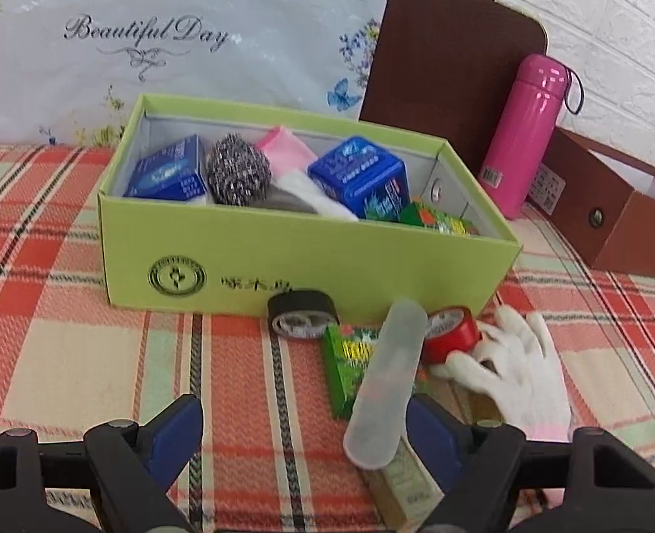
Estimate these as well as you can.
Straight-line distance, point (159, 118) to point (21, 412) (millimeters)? 257 mm
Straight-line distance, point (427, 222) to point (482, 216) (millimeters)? 56 mm
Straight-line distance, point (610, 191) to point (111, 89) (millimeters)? 558 mm
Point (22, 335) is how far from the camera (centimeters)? 24.7 cm
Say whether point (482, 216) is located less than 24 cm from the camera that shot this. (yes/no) no
